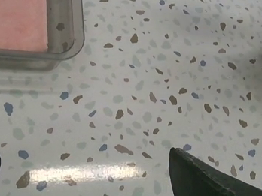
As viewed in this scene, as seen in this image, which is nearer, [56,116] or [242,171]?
[56,116]

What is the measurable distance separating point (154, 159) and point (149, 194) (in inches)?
2.19

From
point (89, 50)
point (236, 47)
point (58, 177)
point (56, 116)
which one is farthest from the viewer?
point (236, 47)

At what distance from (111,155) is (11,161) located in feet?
0.488

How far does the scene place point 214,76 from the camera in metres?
0.602

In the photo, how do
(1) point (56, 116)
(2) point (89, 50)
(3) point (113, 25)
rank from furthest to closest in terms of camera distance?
(3) point (113, 25) > (2) point (89, 50) > (1) point (56, 116)

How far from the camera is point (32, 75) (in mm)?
455

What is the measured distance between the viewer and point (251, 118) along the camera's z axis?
592mm

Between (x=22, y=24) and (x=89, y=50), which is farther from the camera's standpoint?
(x=89, y=50)

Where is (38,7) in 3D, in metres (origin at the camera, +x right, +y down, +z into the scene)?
(-0.155, -0.153, 0.480)

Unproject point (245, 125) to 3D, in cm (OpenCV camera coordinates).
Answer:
(21.6, 5.2, 57.9)

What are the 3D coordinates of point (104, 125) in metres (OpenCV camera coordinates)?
(-0.043, 0.045, 0.467)

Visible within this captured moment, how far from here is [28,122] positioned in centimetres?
42.3

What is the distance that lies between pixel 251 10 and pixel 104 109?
48.0 centimetres

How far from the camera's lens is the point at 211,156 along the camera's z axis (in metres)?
0.520

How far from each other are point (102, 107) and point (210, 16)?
354 millimetres

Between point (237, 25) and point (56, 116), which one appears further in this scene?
point (237, 25)

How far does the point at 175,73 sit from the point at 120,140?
0.602 ft

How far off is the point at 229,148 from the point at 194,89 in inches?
4.86

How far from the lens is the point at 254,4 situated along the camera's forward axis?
753 mm

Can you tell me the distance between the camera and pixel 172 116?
52.5 cm

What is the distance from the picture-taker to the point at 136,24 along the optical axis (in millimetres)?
584

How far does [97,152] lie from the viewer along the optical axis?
44.4 cm
